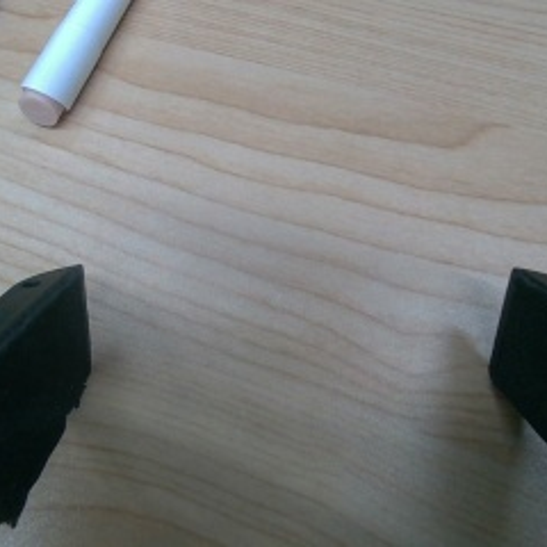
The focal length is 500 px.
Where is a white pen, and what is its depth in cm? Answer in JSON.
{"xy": [58, 74], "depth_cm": 12.6}
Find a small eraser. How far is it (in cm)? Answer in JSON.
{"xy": [42, 108], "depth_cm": 12.6}
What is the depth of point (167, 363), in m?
0.11
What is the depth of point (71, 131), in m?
0.13
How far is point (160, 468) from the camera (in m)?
0.10
